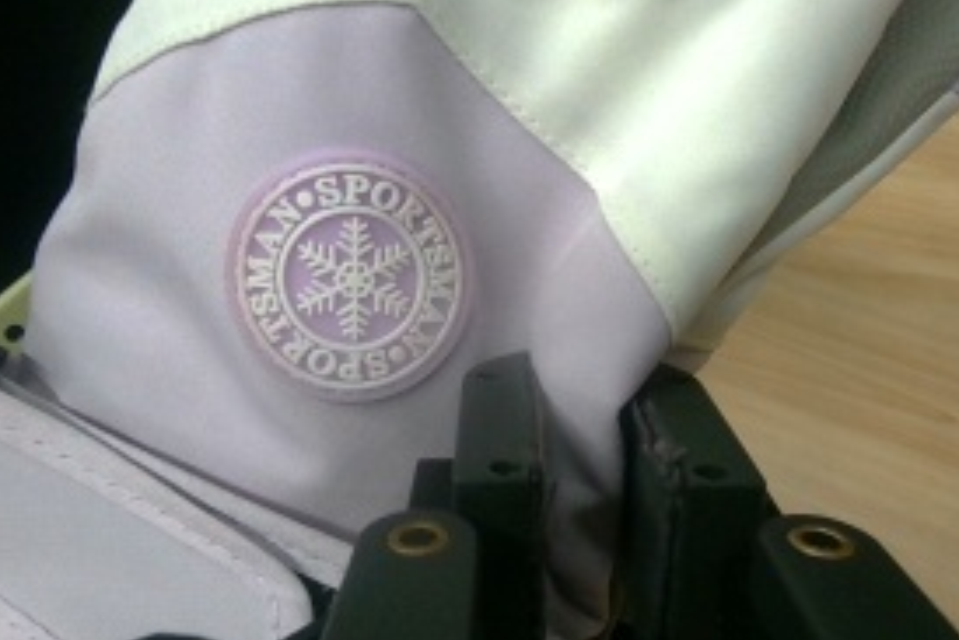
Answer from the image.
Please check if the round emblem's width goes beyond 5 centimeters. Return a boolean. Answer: false
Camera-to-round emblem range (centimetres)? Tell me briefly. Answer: 9.3 centimeters from the camera.
